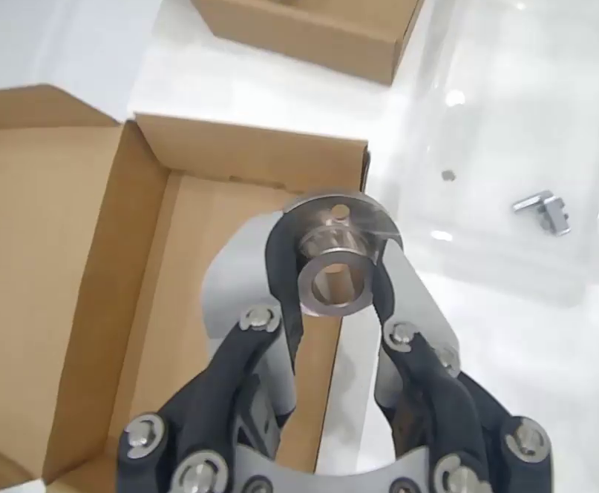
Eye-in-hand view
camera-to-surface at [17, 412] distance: 295 mm
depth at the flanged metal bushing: 138 mm
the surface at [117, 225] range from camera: 327 mm
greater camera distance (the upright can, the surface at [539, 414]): No upright can in view
